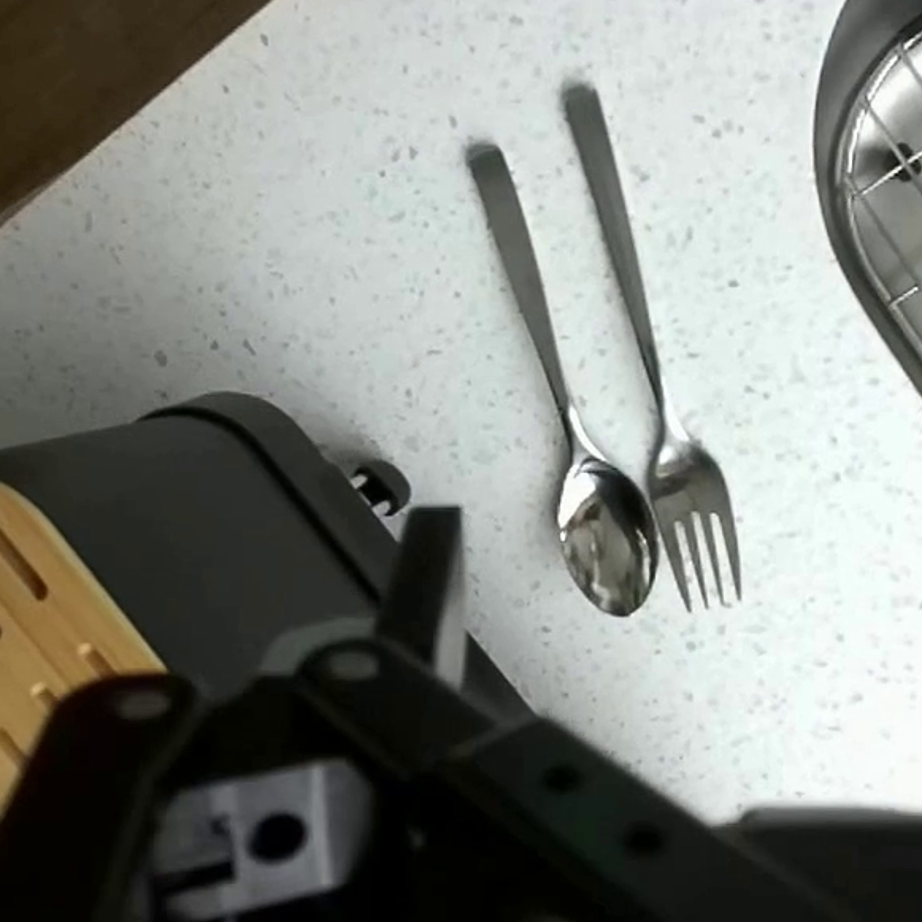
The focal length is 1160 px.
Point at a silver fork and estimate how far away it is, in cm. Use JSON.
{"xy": [684, 480], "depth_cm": 39.8}
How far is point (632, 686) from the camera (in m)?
0.414
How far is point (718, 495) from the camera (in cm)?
39.8
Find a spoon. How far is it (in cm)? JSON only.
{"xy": [606, 532], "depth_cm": 40.5}
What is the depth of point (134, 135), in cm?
40.8
